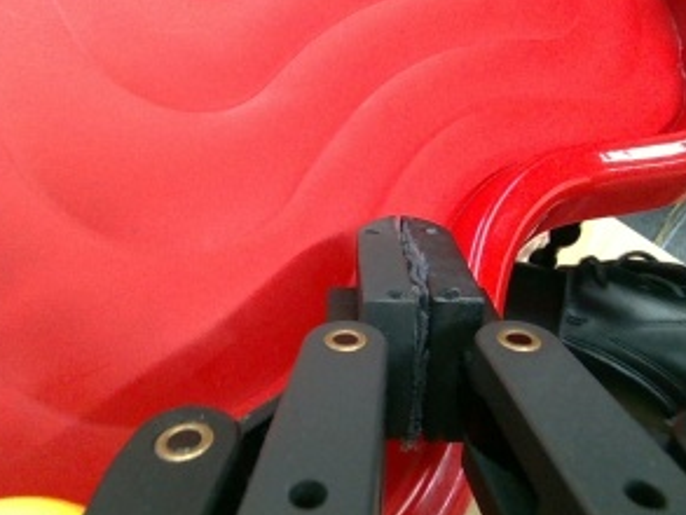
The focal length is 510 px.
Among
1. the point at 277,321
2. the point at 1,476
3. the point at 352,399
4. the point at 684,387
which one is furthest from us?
the point at 684,387

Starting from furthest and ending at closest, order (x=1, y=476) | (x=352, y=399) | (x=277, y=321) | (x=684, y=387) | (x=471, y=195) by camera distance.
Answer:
(x=684, y=387) → (x=471, y=195) → (x=277, y=321) → (x=1, y=476) → (x=352, y=399)

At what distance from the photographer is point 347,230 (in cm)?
11.5

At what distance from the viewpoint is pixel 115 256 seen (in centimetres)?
9.2

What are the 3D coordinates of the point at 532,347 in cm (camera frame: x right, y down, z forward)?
(2.7, 1.3, 7.1)

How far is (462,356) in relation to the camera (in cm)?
7.9

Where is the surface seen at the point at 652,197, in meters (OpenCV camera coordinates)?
(0.092, -0.018, 0.149)

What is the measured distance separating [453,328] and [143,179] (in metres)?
0.063

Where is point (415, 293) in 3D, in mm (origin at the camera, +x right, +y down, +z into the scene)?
(11, 6, 80)

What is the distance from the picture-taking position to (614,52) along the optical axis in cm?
16.6

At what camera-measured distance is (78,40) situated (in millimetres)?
94

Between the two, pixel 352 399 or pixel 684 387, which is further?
pixel 684 387

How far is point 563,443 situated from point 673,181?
0.403 feet

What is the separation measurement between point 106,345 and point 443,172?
3.39 inches

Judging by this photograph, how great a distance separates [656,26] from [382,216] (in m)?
0.140

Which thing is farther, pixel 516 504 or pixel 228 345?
pixel 228 345

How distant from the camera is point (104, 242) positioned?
0.092 metres

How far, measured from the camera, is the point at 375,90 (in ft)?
0.407

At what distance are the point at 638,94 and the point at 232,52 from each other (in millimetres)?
136

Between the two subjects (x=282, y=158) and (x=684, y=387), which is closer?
(x=282, y=158)

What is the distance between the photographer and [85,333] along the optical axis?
8.9 cm

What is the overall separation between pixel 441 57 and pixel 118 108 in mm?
83

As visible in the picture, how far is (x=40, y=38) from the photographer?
9.1cm
